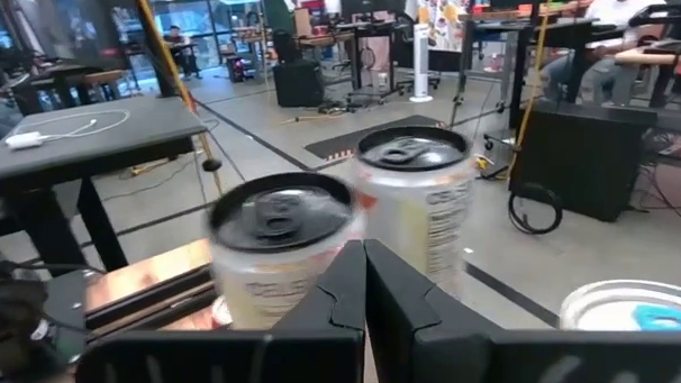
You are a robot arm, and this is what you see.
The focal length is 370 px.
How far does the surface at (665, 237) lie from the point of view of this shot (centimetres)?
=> About 187.9 cm from the camera.
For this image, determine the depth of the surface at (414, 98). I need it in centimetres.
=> I'd estimate 468.7 cm.
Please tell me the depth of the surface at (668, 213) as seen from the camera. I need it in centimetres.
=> Its depth is about 205.0 cm.
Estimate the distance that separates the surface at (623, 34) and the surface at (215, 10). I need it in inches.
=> It's about 197.2 in.
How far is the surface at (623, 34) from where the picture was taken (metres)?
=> About 2.266 m.
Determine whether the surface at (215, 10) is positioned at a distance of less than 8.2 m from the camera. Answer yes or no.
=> Yes
